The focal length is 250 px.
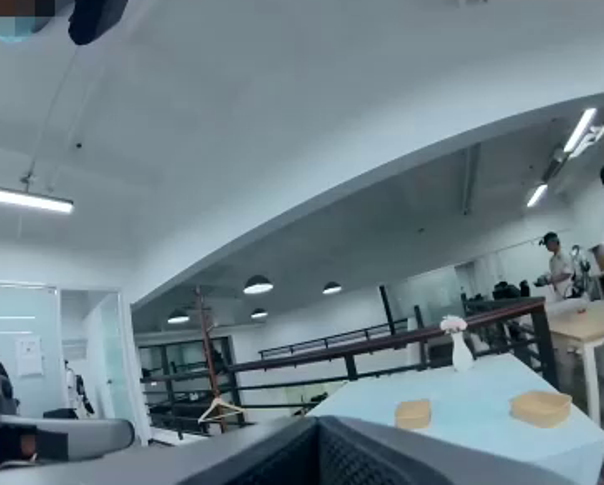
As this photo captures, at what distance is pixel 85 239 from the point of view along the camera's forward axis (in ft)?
10.330

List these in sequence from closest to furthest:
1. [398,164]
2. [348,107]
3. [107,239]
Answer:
1. [398,164]
2. [348,107]
3. [107,239]

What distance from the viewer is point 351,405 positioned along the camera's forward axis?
96.4 cm

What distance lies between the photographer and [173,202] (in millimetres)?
3220

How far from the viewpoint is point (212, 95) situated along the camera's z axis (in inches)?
102.49

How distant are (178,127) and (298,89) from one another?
59.26 inches

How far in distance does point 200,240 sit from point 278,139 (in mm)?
1326

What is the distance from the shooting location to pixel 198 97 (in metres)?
2.577

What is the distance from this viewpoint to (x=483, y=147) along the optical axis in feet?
11.768

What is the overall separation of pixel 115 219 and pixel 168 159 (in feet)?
4.586

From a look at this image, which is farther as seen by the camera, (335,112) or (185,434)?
(185,434)

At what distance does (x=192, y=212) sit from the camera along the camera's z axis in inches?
114.35

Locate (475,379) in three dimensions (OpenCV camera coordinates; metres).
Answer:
(0.751, 0.565, 0.834)

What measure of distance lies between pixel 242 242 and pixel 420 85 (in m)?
2.025

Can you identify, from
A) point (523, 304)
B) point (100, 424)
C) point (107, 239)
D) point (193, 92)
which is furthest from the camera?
point (107, 239)

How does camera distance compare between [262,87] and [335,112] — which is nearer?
[335,112]

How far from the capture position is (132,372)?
293.5cm

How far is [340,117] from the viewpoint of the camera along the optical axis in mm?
2025

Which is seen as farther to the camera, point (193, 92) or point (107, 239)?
point (107, 239)

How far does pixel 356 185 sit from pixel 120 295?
361.6cm

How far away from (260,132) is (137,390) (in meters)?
3.728

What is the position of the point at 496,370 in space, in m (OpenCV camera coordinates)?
(0.863, 0.534, 0.826)

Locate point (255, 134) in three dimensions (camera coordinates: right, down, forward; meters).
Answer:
(-0.480, -1.123, 2.559)
